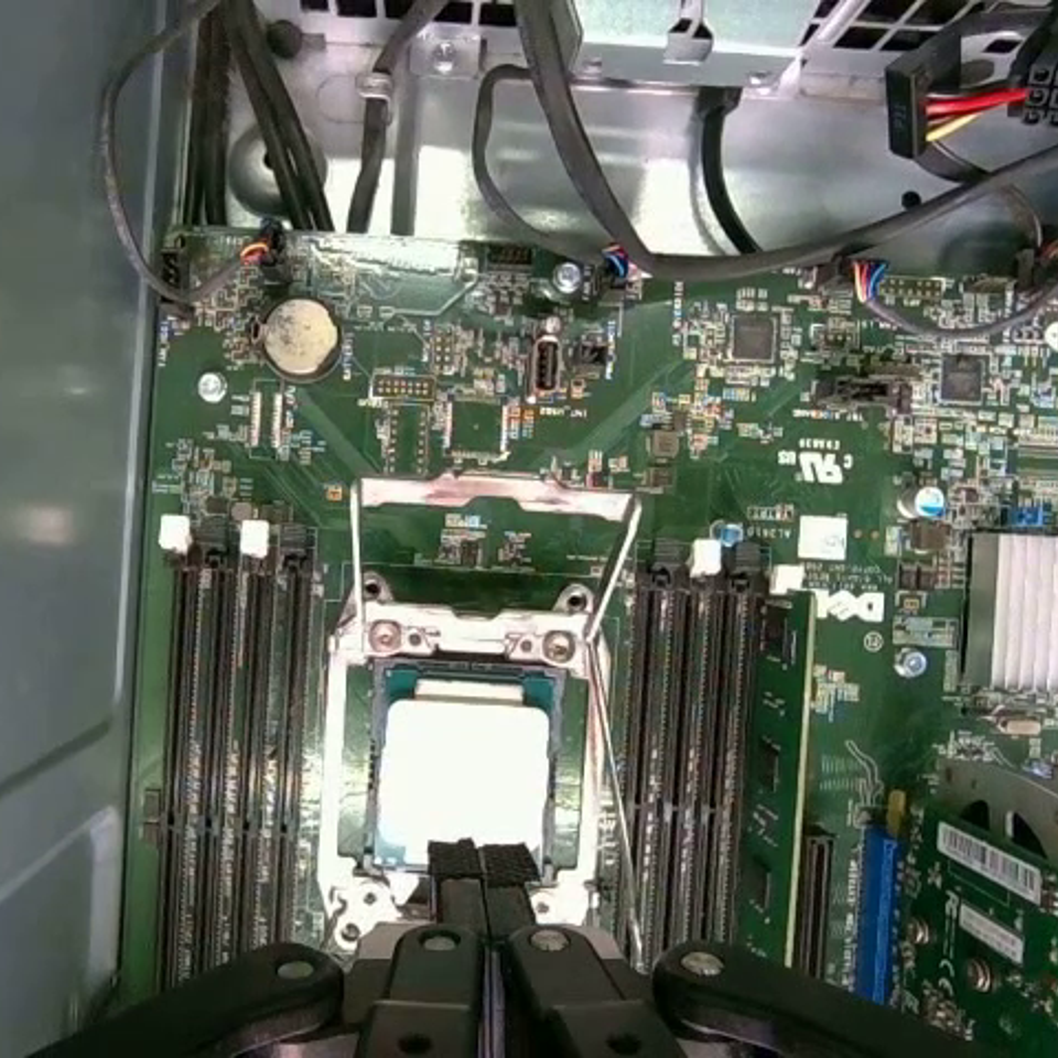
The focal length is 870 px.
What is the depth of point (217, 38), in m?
0.246
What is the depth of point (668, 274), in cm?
22.6
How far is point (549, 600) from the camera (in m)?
0.237
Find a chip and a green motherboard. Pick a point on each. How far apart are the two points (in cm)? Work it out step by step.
Chip: pixel (757, 336), depth ≈ 23.7 cm
Green motherboard: pixel (790, 463), depth ≈ 23.7 cm
Difference across the image ≈ 3.6 cm
Depth difference = 23.7 - 23.7 = 0.0 cm
Total distance = √(difference across the image² + depth difference²) = √(3.6² + 0.0²) = 3.6 cm
